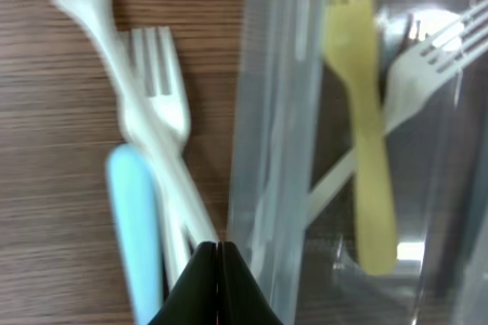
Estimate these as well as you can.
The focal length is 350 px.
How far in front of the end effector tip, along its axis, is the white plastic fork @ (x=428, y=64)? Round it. Approximately 11 cm
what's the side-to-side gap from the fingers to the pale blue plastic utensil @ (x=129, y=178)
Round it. Left by 4 cm
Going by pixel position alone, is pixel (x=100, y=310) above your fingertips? No
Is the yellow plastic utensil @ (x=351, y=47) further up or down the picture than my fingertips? Up
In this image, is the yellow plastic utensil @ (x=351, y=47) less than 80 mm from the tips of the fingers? No
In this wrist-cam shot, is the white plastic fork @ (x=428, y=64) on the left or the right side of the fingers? Right
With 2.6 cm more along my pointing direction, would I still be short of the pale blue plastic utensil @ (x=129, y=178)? Yes
